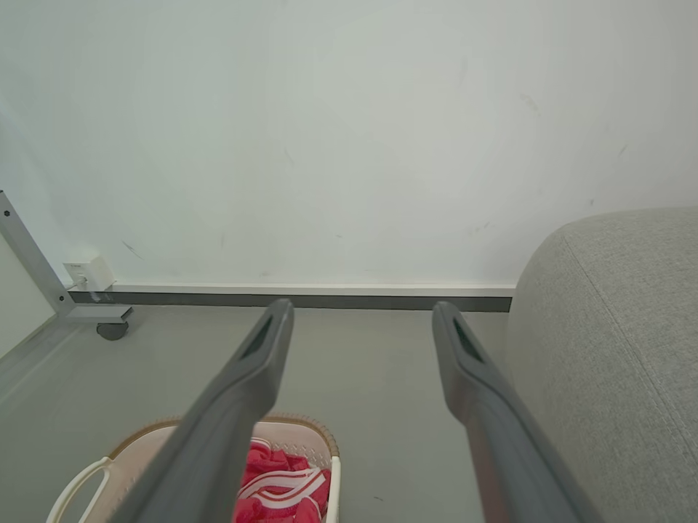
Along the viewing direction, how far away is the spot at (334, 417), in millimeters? The estimated depth of the spot at (334, 417) from the camera is 598 mm.
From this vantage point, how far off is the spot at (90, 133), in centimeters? Looking through the camera, the spot at (90, 133) is about 76.0 cm away.
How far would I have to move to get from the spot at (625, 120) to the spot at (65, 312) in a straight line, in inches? Measured point to point, the spot at (625, 120) and the spot at (65, 312) are 47.8 in apart.
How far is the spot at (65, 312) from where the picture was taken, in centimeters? In camera coordinates, the spot at (65, 312) has a depth of 86.3 cm.
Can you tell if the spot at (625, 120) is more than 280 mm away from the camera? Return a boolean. true
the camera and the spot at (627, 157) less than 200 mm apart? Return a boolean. false
